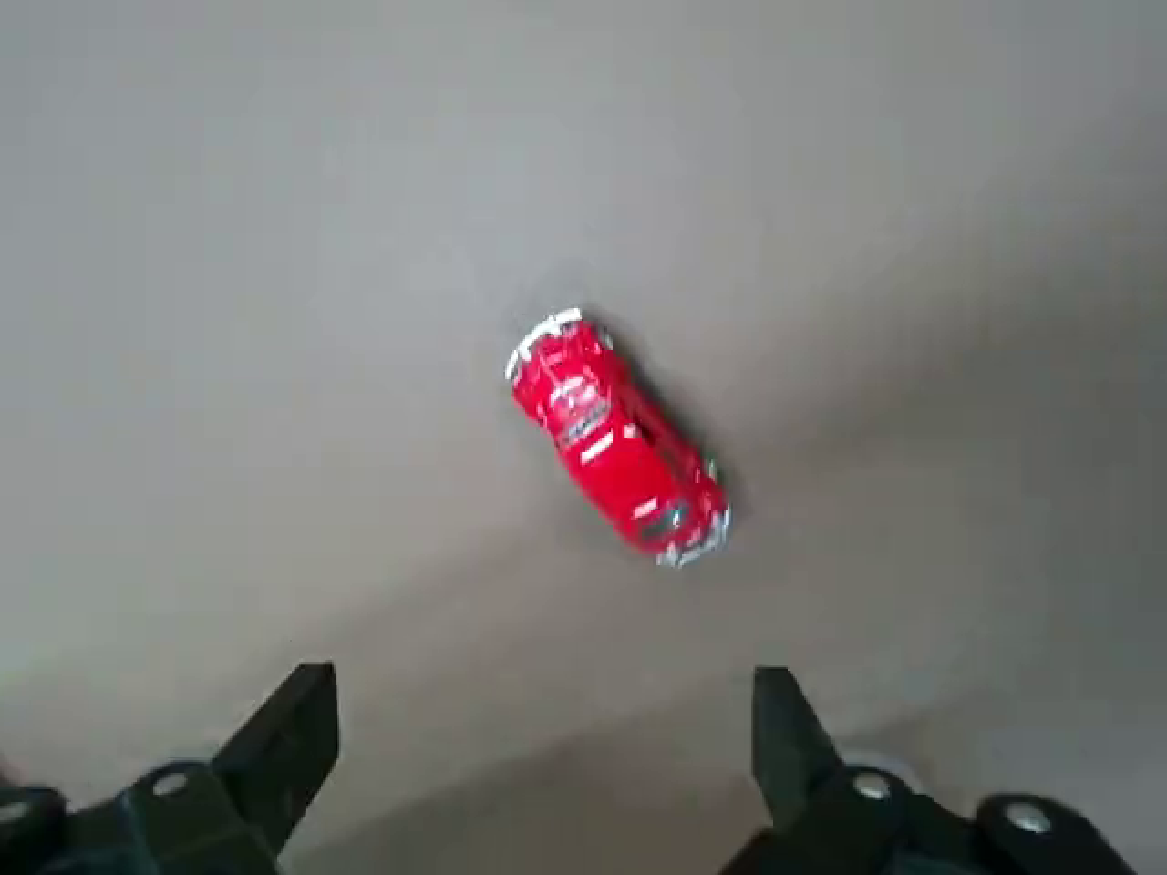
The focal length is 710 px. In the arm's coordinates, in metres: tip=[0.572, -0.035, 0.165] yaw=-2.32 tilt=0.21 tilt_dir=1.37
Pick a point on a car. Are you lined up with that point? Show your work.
Car: pixel (650, 482)
Where the gripper would land: (635, 490)
Gap right in the picture: about 0.006 m
Gap up in the picture: about 0.004 m
Picture right, in the arm's axes = (cos(yaw), sin(yaw)) = (cos(-2.32), sin(-2.32)) = (-0.681, -0.732)
Picture up, in the arm's axes = (-sin(yaw), cos(yaw)) = (0.732, -0.681)
Move = gap right * picture right + gap up * picture up = 0.006 * (-0.681, -0.732) + 0.004 * (0.732, -0.681) = (-0.001, -0.007) m
New position = tip + move = (0.572, -0.035) + (-0.001, -0.007) = (0.571, -0.042) m
Distance to move = sqrt((-0.001)^2 + (-0.007)^2) = 0.007 m
Lined up (within 0.02 m)? 0.007 < 0.02, so yes
